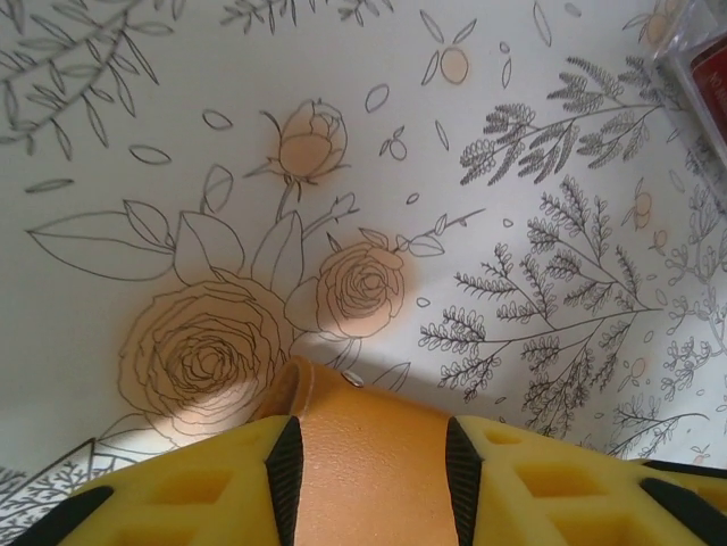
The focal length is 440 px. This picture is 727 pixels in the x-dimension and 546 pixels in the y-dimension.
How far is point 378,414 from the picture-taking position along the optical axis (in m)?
0.111

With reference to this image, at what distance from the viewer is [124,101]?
0.285 ft

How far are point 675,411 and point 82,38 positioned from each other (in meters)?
0.259

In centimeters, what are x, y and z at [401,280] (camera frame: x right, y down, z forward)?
(1.0, 0.2, 12.4)

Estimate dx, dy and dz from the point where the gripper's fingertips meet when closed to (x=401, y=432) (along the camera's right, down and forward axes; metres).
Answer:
(0.007, 0.007, 0.022)

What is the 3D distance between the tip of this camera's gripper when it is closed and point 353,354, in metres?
0.031

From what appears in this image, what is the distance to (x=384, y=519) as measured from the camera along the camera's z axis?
0.393 feet

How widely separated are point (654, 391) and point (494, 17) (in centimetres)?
17.2

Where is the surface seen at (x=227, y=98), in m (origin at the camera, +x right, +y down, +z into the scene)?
(-0.030, -0.038, 0.095)

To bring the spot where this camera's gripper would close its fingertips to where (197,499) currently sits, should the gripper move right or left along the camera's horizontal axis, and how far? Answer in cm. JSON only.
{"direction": "left", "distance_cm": 2.9}

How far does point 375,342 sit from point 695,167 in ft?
0.510

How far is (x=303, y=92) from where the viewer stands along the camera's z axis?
0.336 feet

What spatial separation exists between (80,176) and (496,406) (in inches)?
5.36

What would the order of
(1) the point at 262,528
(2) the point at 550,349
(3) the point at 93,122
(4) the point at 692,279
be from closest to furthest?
(1) the point at 262,528 → (3) the point at 93,122 → (2) the point at 550,349 → (4) the point at 692,279

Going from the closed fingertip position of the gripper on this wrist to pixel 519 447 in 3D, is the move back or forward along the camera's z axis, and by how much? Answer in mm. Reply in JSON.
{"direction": "back", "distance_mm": 21}

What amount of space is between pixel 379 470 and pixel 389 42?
4.27 inches

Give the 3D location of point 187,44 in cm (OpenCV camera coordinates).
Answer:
(-3.7, -4.7, 9.0)

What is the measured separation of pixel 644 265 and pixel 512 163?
0.083m

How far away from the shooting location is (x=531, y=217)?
142 millimetres

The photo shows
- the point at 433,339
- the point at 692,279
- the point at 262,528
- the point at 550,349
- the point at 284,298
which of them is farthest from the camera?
the point at 692,279

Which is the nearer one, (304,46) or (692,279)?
(304,46)

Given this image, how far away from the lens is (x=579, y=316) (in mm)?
162

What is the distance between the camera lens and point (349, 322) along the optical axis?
0.390 ft

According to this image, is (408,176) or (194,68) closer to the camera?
(194,68)

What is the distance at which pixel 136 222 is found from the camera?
92 mm

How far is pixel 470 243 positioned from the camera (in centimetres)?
13.3

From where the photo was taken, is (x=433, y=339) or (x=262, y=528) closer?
(x=262, y=528)
